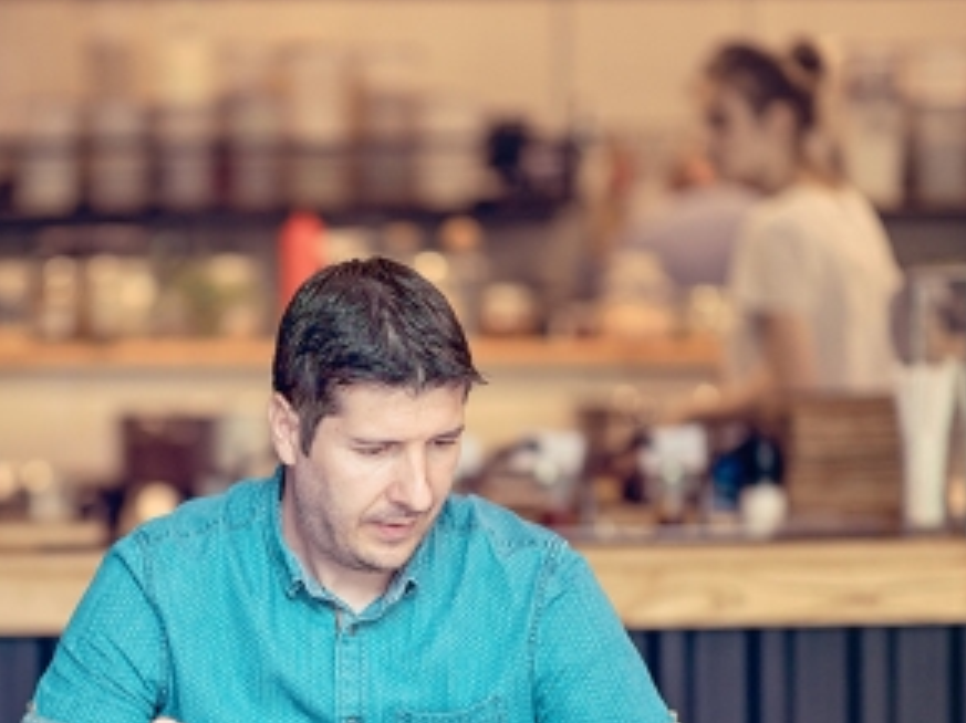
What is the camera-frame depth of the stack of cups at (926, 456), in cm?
420.3
